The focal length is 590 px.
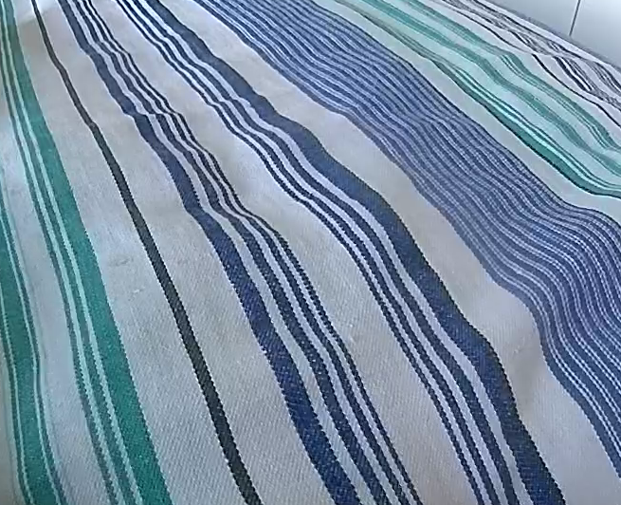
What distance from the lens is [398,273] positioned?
0.452ft

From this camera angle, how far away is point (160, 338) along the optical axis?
0.380 feet

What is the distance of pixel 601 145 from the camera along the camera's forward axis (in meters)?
0.206

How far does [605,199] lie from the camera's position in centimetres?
17.5

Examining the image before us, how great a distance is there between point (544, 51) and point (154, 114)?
0.204m

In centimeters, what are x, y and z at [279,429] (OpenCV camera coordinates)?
(-0.6, 3.3, 10.5)

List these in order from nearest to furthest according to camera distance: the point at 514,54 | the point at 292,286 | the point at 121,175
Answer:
the point at 292,286
the point at 121,175
the point at 514,54

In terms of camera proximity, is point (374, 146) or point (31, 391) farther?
point (374, 146)

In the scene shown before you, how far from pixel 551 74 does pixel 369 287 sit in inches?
7.01

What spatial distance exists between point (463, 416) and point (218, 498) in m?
0.052

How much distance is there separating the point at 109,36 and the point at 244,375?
0.196m

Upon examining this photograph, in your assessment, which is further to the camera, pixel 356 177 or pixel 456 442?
pixel 356 177

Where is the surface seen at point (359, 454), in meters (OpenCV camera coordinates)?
(0.010, 0.037, 0.103)

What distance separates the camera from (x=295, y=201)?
15.4 cm

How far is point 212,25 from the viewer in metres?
0.249

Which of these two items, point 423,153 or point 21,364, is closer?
point 21,364

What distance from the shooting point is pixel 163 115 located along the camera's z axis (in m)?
0.186

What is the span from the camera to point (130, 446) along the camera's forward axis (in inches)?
3.86

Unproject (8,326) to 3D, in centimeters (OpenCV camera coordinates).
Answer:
(-6.6, 1.4, 11.5)

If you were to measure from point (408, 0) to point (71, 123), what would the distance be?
201 mm

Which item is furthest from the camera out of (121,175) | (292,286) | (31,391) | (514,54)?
(514,54)

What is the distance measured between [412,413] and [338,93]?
12.8 centimetres

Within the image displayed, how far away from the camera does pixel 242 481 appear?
96mm
